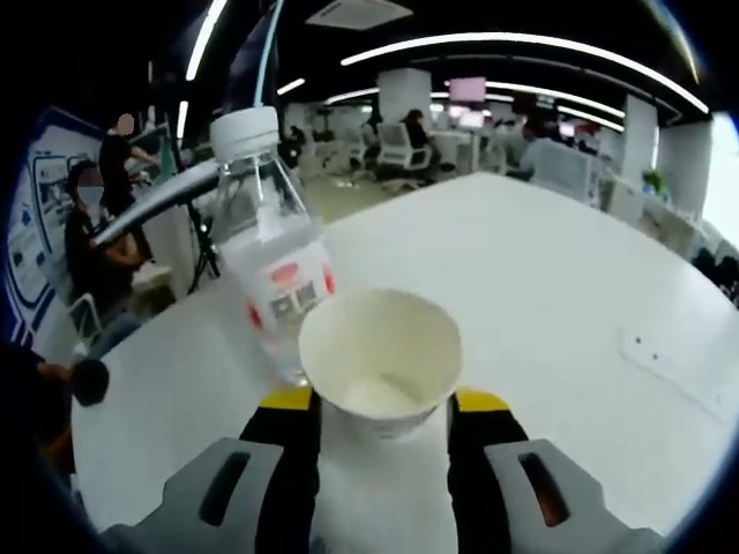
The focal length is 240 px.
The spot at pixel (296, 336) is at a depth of 12 cm.
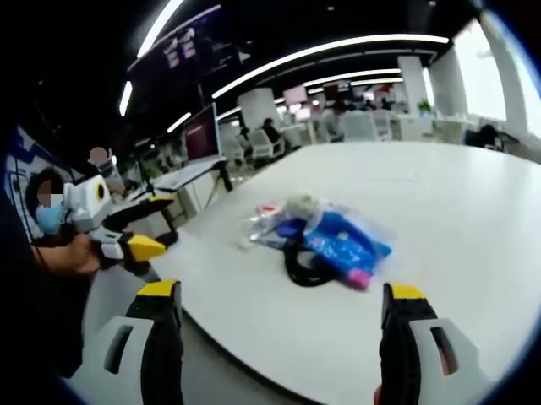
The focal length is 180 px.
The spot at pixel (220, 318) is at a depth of 23 cm.
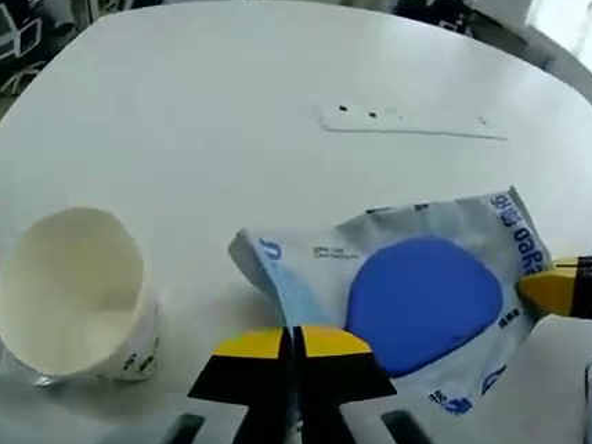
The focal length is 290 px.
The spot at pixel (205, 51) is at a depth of 36 cm.
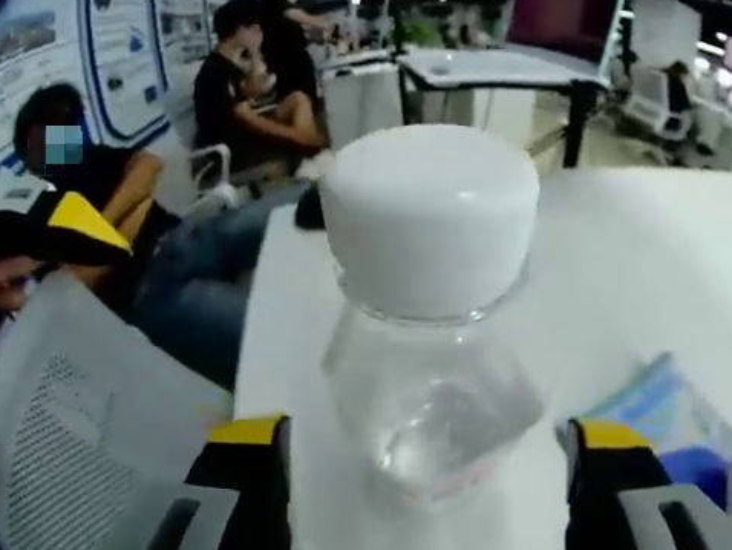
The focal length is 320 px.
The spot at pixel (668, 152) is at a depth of 178 cm.
